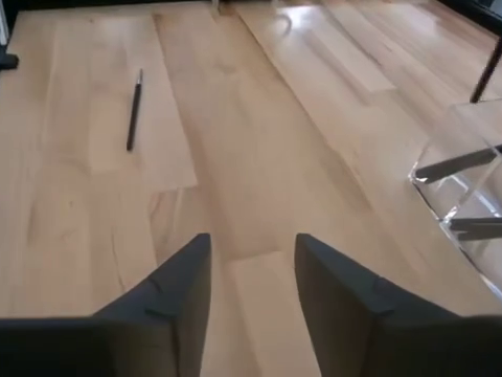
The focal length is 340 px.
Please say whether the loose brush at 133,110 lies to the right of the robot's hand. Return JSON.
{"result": false}
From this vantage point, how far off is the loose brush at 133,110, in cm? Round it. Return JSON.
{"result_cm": 36}
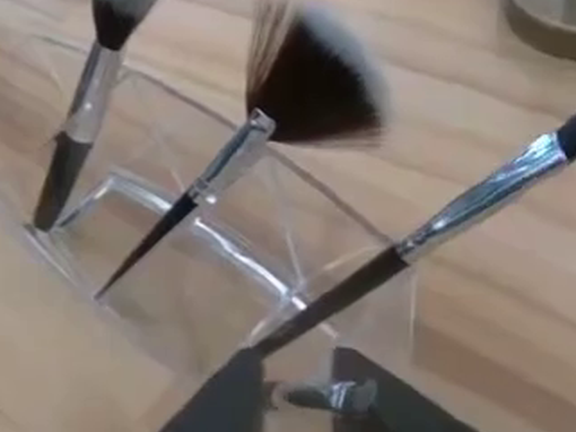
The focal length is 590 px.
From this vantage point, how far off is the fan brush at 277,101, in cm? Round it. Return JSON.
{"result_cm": 14}
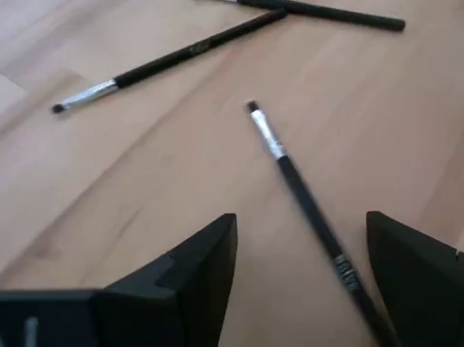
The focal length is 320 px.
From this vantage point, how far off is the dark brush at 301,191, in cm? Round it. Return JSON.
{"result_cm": 11}
